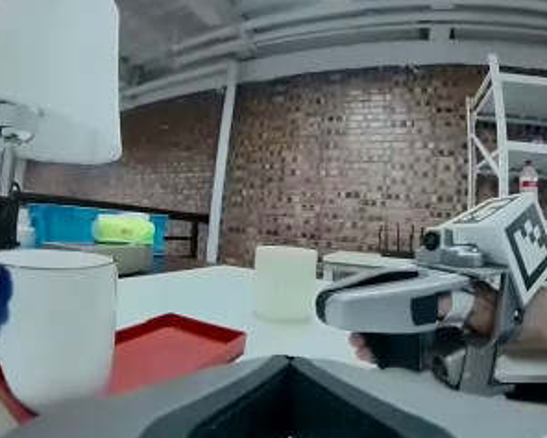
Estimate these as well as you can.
(1) Is point (466, 278) nearer the camera than the mug at (54, 322) is? Yes or no?
Solution: no
(2) Find the depth of point (328, 152). (Unit: m) Reply in plain English.
Solution: 2.35 m or so.
(3) Depth comparison between point (161, 109) and point (222, 52): which is farther? Reply in plain English.
Solution: The farther one is point (161, 109).
(4) Work out how far point (396, 106) is from the camera's viewpoint. (Unit: m) Reply in plain English.
Solution: The depth is 2.13 m.
(5) Report the depth value at point (170, 34). (Unit: m) Reply in plain English.
Solution: Somewhere near 2.78 m.
(6) For this image, determine the depth of point (183, 309). (Unit: m) Reply in plain English.
Solution: It's roughly 0.39 m from the lens.
